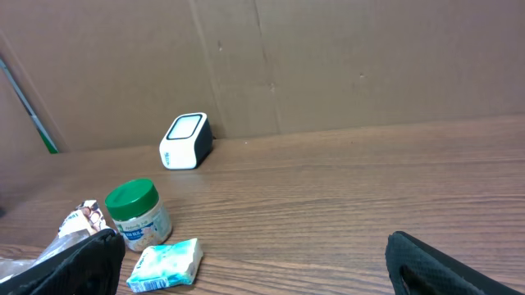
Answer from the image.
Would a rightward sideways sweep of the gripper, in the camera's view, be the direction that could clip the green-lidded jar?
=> No
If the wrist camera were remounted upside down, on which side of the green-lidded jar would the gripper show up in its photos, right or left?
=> Left
